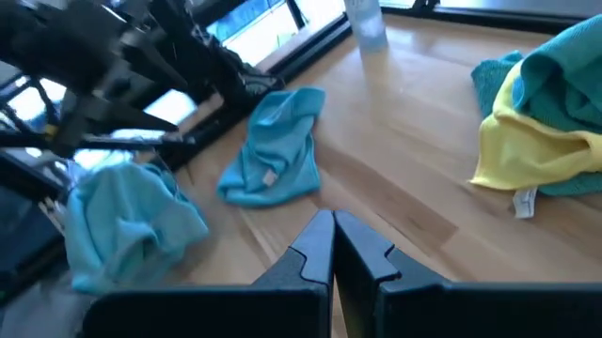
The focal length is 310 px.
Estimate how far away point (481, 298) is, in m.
0.034
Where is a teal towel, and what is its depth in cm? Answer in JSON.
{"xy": [557, 89], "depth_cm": 29.8}
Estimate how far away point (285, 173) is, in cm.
45.5
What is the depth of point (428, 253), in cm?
30.6
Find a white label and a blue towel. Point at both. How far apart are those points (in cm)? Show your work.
White label: at (523, 200), depth ~ 29.2 cm
Blue towel: at (270, 175), depth ~ 45.1 cm
Gap across the image ~ 26.3 cm
Depth gap = 45.1 - 29.2 = 15.9 cm
Distance = sqrt(gap across the image**2 + depth gap**2) = sqrt(26.3**2 + 15.9**2) = 30.7 cm
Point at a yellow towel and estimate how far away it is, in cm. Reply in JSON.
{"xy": [533, 155], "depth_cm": 28.5}
